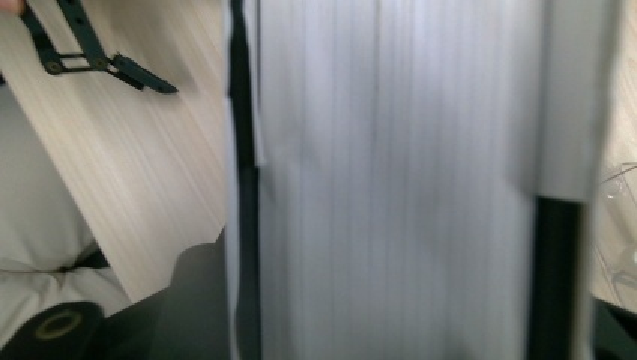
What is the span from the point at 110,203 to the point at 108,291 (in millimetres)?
160

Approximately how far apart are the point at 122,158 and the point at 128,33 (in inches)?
3.63

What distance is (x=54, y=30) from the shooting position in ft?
0.78

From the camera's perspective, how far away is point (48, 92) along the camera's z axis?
23.8 cm

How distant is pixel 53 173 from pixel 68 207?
0.04 meters

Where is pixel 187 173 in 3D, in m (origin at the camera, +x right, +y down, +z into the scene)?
(-0.098, -0.005, 0.244)

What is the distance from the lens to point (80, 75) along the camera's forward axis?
0.782ft

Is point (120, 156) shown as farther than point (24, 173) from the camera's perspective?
No

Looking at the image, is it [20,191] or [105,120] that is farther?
[20,191]

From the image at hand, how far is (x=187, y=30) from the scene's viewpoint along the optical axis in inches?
9.49

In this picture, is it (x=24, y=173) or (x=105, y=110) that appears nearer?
(x=105, y=110)

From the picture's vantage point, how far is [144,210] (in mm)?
243

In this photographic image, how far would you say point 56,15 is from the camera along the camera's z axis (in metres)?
0.24

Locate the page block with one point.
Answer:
(391,180)

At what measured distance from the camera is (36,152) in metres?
0.31

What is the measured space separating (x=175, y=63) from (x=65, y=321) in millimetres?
224

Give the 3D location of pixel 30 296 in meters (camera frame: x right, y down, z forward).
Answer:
(-0.286, 0.117, 0.324)

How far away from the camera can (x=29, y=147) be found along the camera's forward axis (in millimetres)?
308
